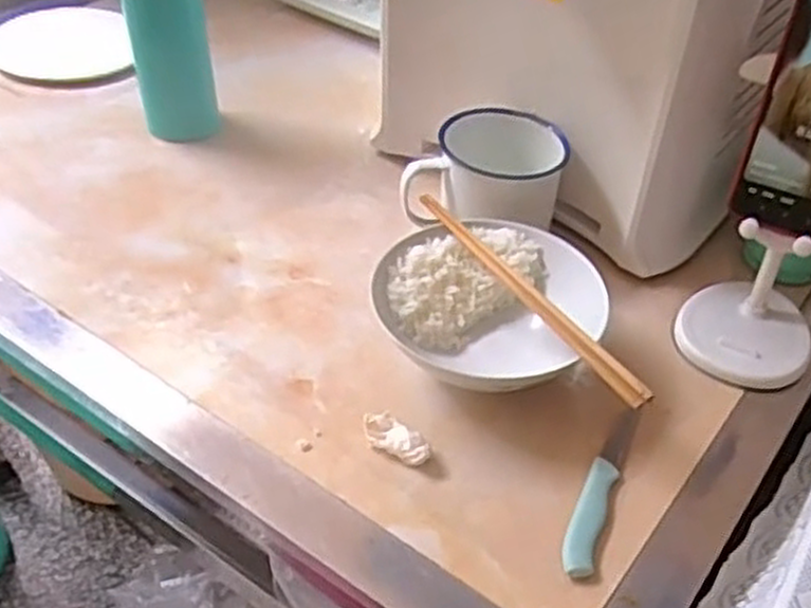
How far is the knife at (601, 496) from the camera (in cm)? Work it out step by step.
Edges: (626, 410), (576, 582)
Physical size across the view ≈ 11.1 cm
Apparent size = sqrt((626 - 576)^2 + (582 - 410)^2) = 179 px
Focal length ≈ 850 px
Depth = focal length * physical size / apparent size = 850 * 11.1 / 179 = 52.7 cm
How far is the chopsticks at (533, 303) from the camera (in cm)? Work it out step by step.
Edges: (428, 194), (645, 404)
Physical size across the view ≈ 19.6 cm
Apparent size = sqrt((645 - 428)^2 + (404 - 194)^2) = 302 px
Depth = focal length * physical size / apparent size = 850 * 19.6 / 302 = 55.2 cm
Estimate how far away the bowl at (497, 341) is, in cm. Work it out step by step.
Edges: (370, 306), (610, 306)
Physical size across the view ≈ 16.5 cm
Apparent size = 610 - 370 = 240 px
Depth = focal length * physical size / apparent size = 850 * 16.5 / 240 = 58.4 cm
